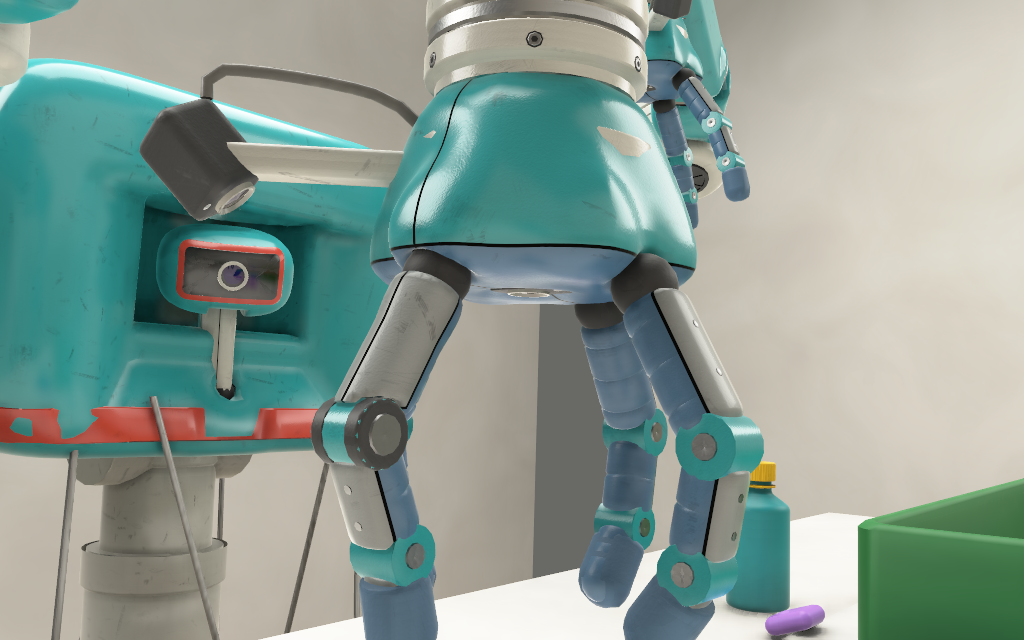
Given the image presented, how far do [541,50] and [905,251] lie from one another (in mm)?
2366

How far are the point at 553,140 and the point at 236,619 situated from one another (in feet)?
7.318

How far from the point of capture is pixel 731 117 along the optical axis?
8.852 feet

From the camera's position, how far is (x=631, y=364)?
10.54 inches

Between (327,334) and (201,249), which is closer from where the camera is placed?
(201,249)

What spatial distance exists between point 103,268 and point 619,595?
554 mm

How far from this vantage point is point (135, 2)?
80.37 inches

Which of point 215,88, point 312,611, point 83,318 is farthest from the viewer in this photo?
point 312,611

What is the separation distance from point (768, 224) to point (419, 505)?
129.4cm

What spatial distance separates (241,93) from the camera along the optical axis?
225.1 cm

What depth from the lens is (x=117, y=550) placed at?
31.48 inches

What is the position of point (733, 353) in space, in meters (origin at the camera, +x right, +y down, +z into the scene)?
(0.637, 0.096, 2.632)

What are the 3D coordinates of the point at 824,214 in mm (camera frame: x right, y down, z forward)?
(853, -288, 2498)

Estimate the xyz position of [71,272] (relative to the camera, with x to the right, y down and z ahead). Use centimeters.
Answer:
(-31.7, -3.4, 65.9)

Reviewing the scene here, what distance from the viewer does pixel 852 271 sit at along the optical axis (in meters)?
2.438

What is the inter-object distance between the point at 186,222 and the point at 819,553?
2.397 ft

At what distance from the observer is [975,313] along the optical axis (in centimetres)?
224.1

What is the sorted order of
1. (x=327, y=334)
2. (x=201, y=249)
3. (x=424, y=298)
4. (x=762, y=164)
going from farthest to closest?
(x=762, y=164)
(x=327, y=334)
(x=201, y=249)
(x=424, y=298)

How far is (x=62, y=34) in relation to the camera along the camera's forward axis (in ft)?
6.274

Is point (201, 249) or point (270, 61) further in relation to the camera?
point (270, 61)

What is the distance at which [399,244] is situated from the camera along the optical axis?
0.698 feet

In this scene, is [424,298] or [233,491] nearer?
[424,298]

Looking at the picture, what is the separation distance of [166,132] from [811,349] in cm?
244.0
